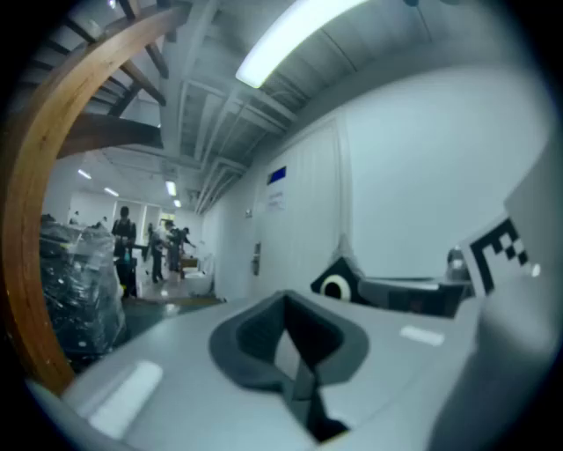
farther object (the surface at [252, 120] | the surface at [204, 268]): the surface at [204, 268]
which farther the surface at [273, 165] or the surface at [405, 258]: the surface at [273, 165]
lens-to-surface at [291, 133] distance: 1.173 m
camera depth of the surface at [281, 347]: 0.851 m
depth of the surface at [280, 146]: 1.278 m
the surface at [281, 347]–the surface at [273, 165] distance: 1.688 m
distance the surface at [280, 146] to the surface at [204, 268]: 3.137 m
